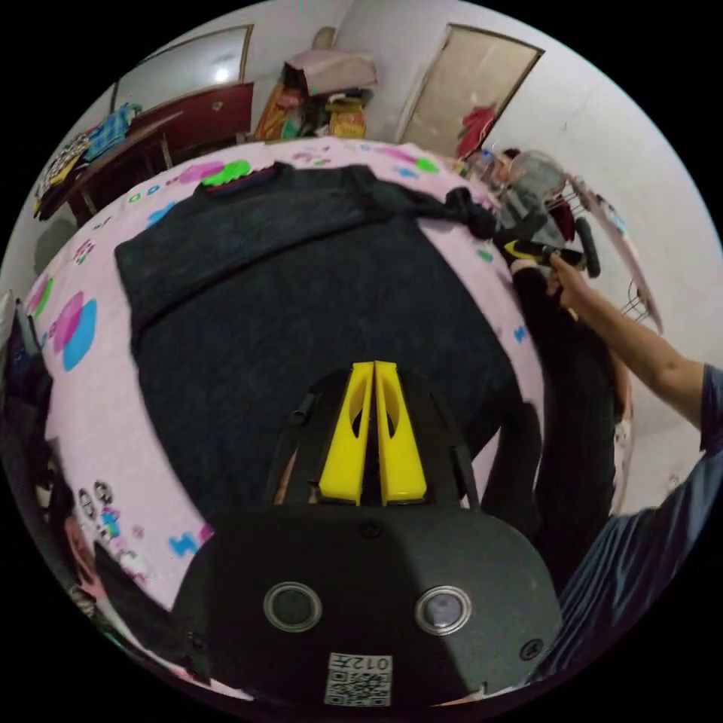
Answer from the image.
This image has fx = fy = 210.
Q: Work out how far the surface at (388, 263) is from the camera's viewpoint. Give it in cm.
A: Around 38.3 centimeters.
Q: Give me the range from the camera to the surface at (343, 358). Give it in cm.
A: I'd estimate 29.3 centimeters.
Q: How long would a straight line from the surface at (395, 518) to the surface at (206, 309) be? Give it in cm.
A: They're about 34.4 centimeters apart.
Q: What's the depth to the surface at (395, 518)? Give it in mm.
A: Maybe 49 millimeters.
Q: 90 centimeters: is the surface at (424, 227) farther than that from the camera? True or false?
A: False
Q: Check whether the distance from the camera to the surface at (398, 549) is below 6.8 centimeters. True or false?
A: True
